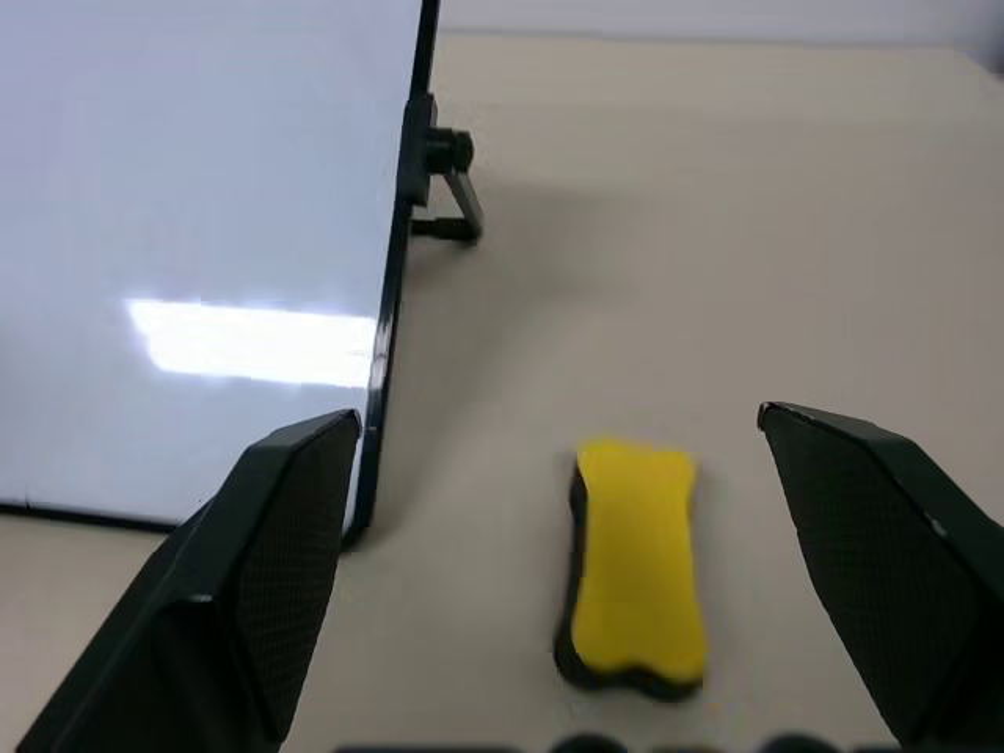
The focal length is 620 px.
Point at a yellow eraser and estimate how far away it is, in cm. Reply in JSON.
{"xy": [629, 631], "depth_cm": 16.5}
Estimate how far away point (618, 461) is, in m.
0.201
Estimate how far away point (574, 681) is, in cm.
16.5
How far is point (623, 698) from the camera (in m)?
0.167
